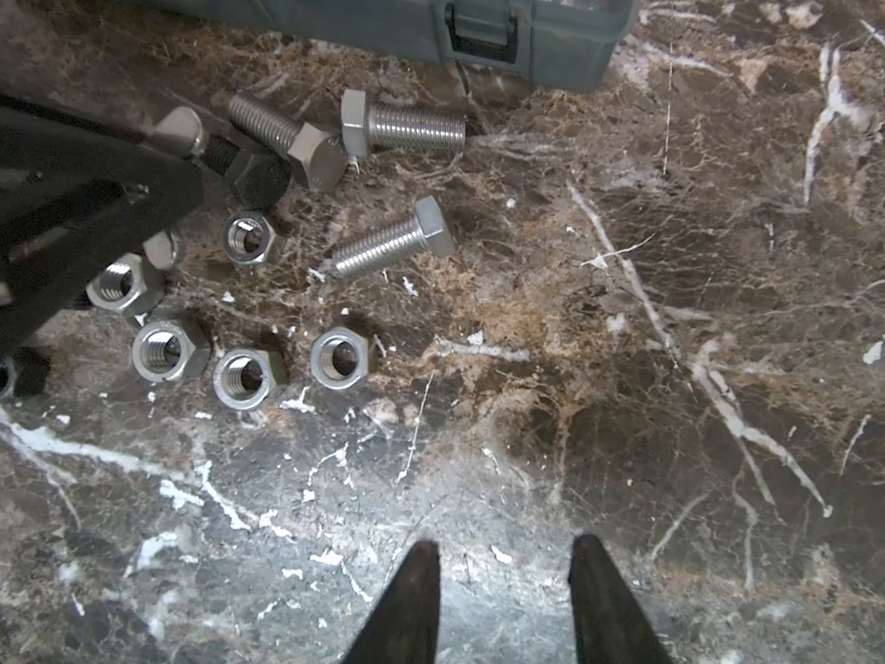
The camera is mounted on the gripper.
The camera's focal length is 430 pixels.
whats the distance gripper tips -> the black nut near (14, 380)
Use centimetres. Digits only.
21.6

whats the distance gripper tips -> the silver screw near (420, 232)
Use centimetres. Digits only.
11.9

